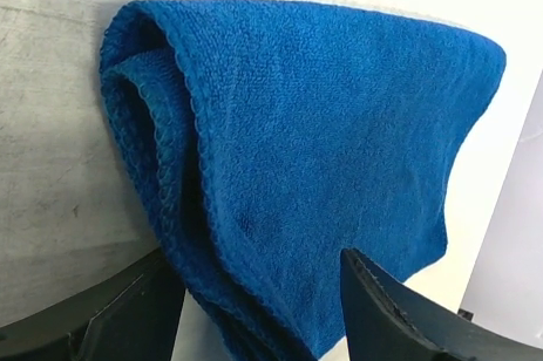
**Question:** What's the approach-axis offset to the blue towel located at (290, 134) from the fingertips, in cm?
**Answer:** 3.3 cm

